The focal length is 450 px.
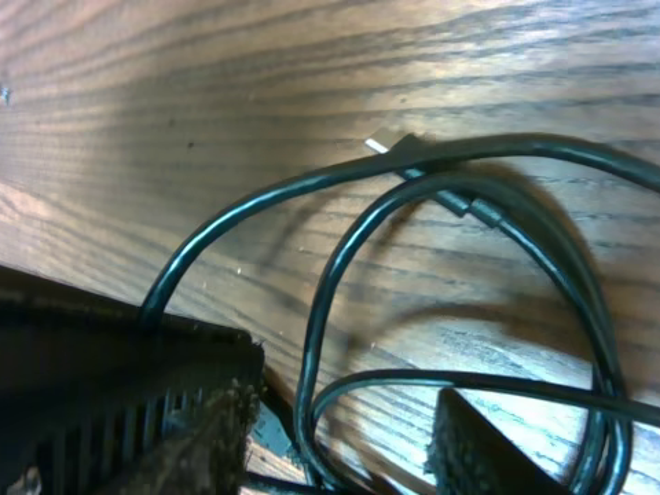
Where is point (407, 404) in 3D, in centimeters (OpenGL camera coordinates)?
(2.3, -4.6, -13.0)

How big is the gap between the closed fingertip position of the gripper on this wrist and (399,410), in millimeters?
44

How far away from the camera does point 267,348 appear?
158 millimetres

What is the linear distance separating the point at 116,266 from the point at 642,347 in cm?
19.4

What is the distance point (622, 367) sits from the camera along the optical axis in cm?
9.8

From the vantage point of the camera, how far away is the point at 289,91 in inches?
5.31

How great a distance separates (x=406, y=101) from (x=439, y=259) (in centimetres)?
4.2

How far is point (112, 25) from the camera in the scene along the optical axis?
175 millimetres

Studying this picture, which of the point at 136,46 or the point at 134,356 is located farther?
the point at 136,46

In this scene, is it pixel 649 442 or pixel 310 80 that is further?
pixel 310 80

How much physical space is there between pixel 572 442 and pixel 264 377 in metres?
0.099

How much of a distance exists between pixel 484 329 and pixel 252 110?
9.7 cm

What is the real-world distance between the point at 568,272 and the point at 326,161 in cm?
7.1

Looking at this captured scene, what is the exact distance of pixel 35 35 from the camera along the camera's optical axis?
0.205 m

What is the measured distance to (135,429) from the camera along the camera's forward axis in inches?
3.98

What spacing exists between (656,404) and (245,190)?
12.7 centimetres

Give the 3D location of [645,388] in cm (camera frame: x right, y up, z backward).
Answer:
(7.0, -3.1, -9.6)

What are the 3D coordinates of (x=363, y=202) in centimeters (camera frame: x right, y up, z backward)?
(1.0, 1.3, -12.7)

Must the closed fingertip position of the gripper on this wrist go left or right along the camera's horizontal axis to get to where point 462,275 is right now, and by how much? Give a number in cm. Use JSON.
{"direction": "right", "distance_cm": 3.2}

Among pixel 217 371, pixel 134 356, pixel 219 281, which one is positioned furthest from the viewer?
pixel 219 281

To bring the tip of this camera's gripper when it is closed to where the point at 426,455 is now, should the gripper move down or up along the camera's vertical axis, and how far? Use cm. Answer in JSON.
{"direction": "down", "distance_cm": 2.7}

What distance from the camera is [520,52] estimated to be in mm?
99

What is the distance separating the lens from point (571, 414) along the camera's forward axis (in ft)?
0.347

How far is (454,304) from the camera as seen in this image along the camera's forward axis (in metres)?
0.118

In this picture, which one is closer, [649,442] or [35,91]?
[649,442]

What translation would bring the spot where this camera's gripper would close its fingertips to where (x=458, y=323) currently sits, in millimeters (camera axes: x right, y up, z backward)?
(31, 14, -23)

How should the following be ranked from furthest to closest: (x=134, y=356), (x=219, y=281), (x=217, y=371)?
(x=219, y=281), (x=217, y=371), (x=134, y=356)
